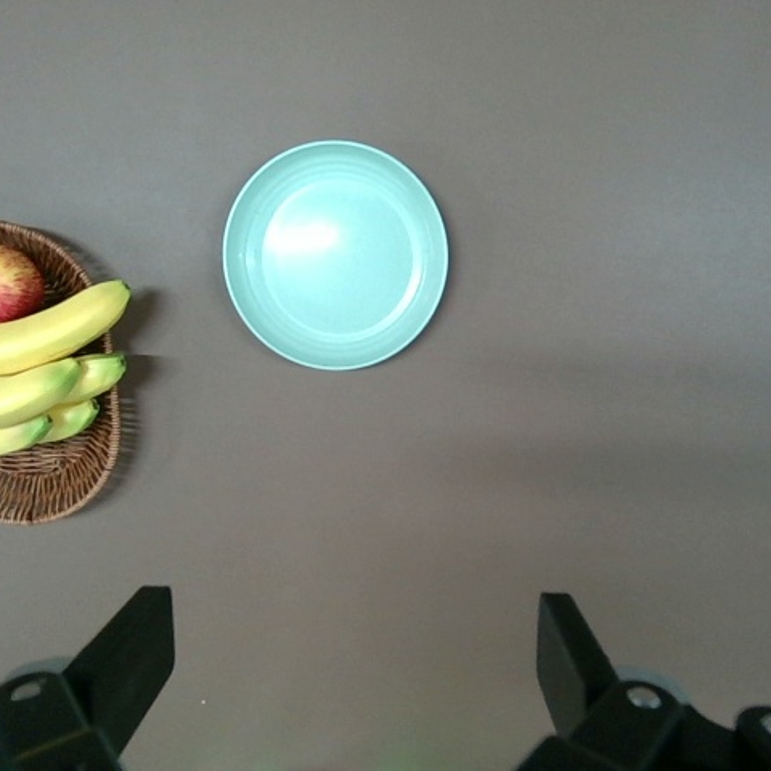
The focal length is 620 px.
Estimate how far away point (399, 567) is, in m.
0.627
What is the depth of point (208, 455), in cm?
60.6
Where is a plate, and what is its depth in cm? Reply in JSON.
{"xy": [336, 254], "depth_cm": 56.7}
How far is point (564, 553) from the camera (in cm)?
62.4
